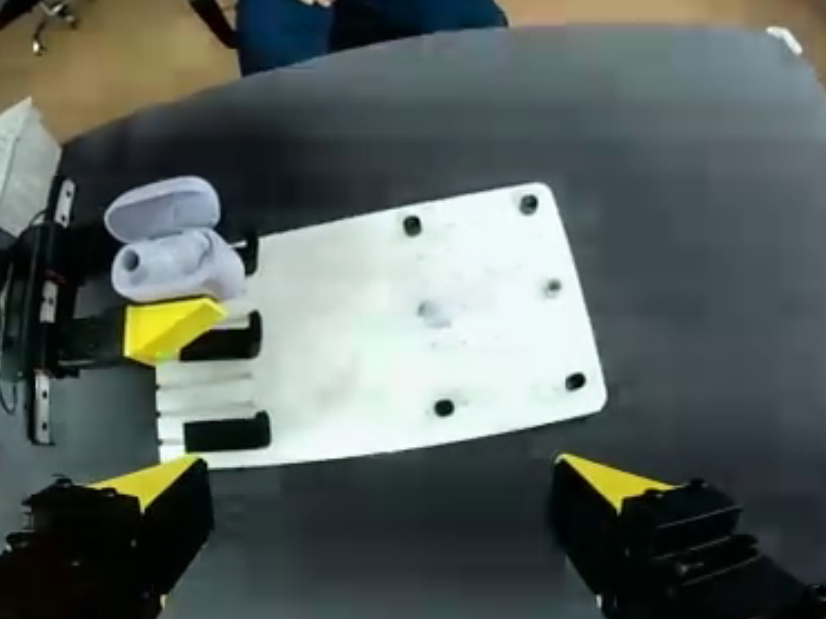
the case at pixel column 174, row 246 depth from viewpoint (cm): 16.0
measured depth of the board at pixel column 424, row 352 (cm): 28.9
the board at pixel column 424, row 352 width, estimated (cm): 21.8
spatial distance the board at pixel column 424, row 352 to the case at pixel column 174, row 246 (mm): 171
